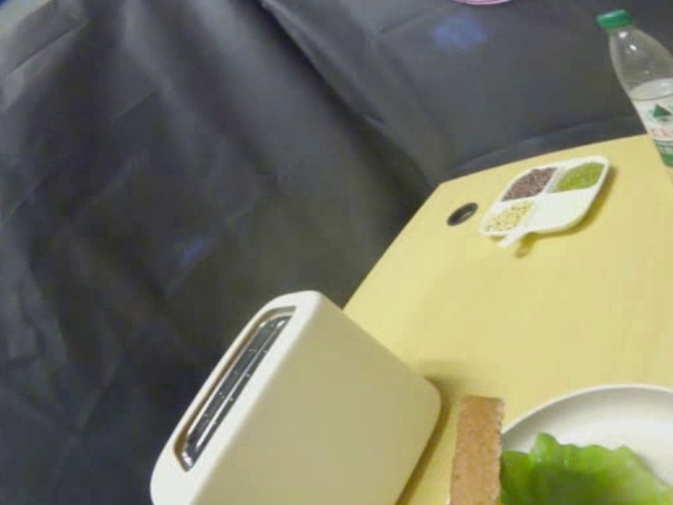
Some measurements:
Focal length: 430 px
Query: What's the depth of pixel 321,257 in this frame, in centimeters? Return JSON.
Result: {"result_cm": 92.2}
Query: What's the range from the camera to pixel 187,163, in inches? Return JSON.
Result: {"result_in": 33.4}
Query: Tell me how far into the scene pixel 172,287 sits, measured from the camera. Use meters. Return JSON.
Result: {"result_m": 0.805}
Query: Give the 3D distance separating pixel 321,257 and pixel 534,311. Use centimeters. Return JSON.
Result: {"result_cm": 61.0}
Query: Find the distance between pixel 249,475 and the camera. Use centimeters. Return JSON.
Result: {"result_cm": 23.2}
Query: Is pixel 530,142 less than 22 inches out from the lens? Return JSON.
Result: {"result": false}
